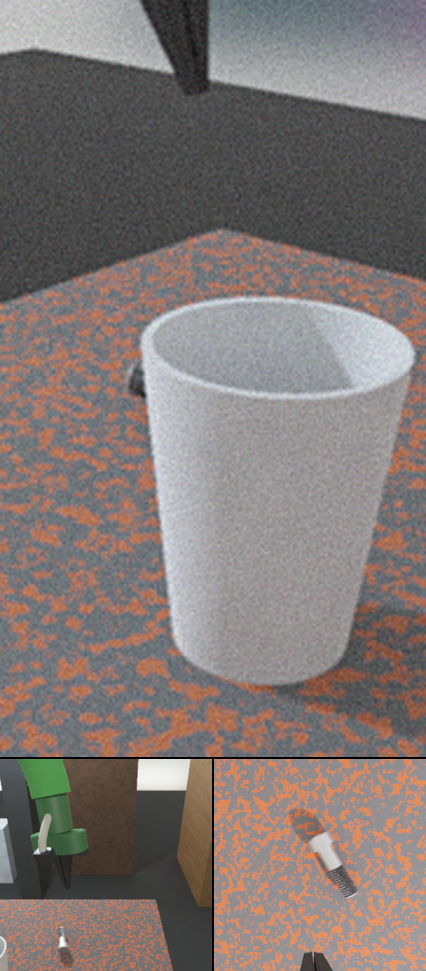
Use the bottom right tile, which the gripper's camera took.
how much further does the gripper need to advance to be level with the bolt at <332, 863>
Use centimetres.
11.6 centimetres.

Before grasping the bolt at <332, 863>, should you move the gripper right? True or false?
True.

